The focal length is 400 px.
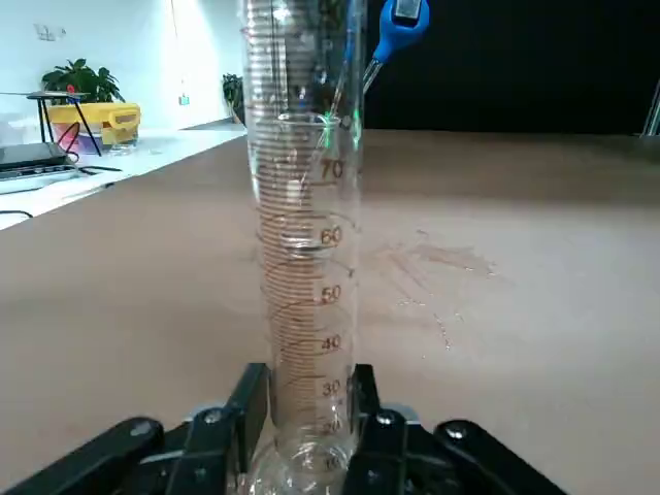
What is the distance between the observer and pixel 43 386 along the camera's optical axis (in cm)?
21.5

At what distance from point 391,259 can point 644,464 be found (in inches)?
8.89

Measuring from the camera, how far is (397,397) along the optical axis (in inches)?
8.17

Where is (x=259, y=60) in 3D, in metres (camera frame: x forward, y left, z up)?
(0.092, 0.017, 0.045)

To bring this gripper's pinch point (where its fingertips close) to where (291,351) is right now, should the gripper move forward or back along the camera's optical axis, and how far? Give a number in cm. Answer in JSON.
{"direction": "back", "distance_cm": 3.4}

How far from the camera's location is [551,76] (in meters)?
1.122

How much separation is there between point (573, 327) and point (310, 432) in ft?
0.703

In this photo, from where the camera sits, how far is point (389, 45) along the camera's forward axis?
0.312 meters

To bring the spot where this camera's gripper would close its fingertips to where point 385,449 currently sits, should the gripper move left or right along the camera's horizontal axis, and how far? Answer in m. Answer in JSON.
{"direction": "right", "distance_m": 0.020}

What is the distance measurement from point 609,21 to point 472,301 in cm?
118.2

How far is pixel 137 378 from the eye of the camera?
0.722 feet

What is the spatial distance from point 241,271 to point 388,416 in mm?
255

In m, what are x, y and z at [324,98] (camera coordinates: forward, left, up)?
(0.093, 0.002, 0.036)

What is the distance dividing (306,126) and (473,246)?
331mm

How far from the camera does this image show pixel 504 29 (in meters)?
1.093

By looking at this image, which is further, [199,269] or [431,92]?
[431,92]

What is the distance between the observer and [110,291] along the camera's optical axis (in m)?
0.310

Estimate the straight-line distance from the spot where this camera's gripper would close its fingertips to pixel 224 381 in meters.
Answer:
0.083

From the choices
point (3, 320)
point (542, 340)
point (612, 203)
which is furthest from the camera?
point (612, 203)

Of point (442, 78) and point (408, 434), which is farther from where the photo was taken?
point (442, 78)

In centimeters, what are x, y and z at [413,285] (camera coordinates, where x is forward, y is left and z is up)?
(32.0, -6.5, -2.6)

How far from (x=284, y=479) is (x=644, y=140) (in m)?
1.294

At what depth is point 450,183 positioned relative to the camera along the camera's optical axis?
62.3 cm

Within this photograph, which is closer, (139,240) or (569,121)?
(139,240)

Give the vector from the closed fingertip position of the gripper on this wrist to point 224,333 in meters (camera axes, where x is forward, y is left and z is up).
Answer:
(0.104, 0.062, -0.002)

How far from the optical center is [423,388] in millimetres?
214

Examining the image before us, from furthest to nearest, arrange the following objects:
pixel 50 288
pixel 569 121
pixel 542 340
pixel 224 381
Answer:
1. pixel 569 121
2. pixel 50 288
3. pixel 542 340
4. pixel 224 381
